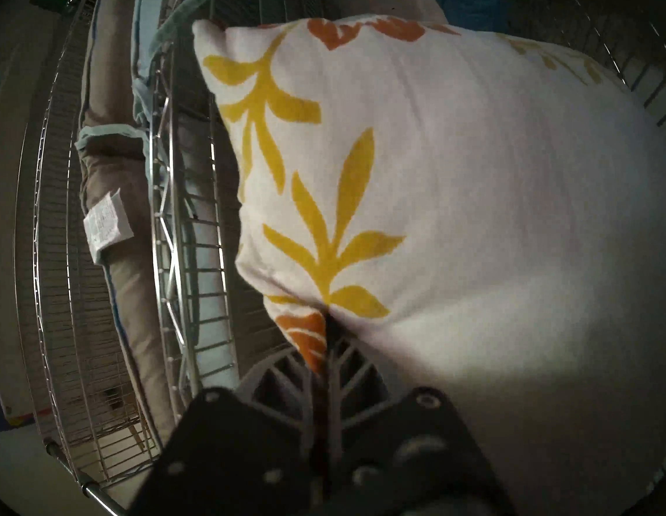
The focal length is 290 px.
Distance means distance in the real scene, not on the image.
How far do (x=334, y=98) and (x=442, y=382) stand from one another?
0.348 feet

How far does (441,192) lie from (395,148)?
2.1 cm

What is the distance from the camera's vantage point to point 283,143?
97 millimetres

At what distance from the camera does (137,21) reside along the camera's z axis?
25.4 cm

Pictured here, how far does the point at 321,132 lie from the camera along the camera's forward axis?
0.09m

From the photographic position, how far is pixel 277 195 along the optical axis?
10.2 centimetres

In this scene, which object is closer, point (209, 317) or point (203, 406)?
point (203, 406)

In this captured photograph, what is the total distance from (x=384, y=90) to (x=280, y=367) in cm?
10.1

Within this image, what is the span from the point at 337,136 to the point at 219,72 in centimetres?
5.5

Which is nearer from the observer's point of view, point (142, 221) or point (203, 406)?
point (203, 406)

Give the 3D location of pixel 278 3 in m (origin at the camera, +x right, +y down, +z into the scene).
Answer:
(-0.087, -0.423, 0.410)

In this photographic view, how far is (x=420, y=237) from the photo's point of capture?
9.5 centimetres

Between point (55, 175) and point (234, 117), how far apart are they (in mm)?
541

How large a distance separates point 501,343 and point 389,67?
102 mm

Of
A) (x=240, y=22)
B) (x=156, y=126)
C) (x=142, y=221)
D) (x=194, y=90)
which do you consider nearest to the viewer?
(x=156, y=126)

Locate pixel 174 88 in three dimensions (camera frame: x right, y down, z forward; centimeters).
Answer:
(-11.7, -12.7, 18.9)

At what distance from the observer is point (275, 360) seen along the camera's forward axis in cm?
9.7

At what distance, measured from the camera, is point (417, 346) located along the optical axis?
10.3 centimetres

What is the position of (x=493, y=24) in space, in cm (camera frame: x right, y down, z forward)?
(24.6, -35.6, 36.4)

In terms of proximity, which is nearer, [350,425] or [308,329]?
[350,425]

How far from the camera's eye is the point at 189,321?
17.8 cm

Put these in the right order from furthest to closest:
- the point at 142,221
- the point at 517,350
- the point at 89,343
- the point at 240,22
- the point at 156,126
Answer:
the point at 89,343, the point at 240,22, the point at 142,221, the point at 156,126, the point at 517,350

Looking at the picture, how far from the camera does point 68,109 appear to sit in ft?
1.37
